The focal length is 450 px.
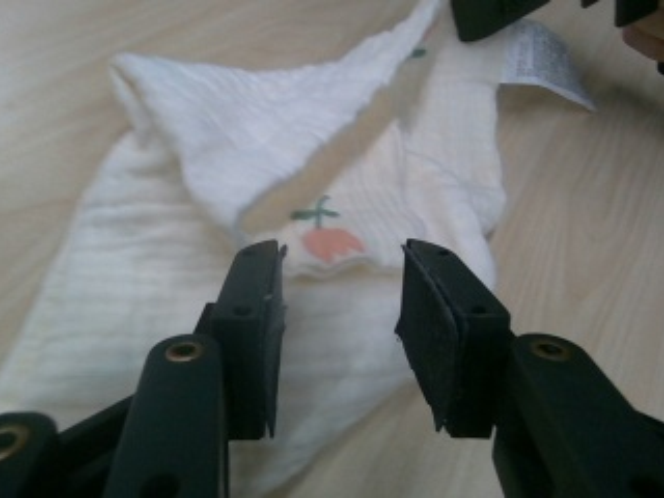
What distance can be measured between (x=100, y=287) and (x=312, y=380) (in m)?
0.071

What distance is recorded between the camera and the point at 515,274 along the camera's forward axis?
0.597ft

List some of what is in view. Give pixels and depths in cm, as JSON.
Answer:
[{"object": "white label", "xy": [540, 57], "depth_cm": 25.1}]

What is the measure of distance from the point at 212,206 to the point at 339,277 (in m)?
0.048

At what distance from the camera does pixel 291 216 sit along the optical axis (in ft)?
0.531

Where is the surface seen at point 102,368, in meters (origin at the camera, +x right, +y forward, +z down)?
(-0.065, 0.122, 0.034)

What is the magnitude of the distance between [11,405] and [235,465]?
0.200 feet

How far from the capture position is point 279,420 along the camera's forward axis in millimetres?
127

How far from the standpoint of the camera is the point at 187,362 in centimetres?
6.6

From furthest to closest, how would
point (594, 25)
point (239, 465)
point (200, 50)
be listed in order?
point (594, 25)
point (200, 50)
point (239, 465)

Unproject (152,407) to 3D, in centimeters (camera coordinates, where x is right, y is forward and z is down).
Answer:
(-2.3, 5.7, 2.1)

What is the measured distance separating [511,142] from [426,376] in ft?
0.577

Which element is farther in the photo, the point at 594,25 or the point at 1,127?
the point at 594,25

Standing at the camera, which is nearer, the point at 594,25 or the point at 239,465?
the point at 239,465

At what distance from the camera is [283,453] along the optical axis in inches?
4.81

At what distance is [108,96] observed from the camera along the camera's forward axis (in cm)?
17.8

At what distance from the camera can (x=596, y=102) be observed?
0.274 m

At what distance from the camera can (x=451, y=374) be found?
0.252ft
